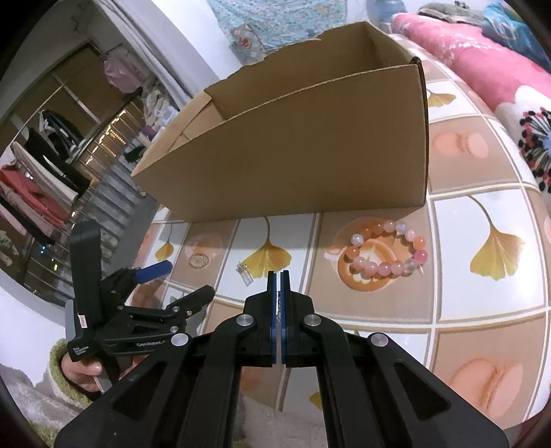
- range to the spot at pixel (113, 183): 1884 millimetres
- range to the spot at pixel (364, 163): 120 millimetres
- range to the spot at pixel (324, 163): 129 millimetres
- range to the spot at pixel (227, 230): 240 millimetres
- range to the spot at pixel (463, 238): 107 millimetres
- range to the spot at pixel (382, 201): 149 millimetres
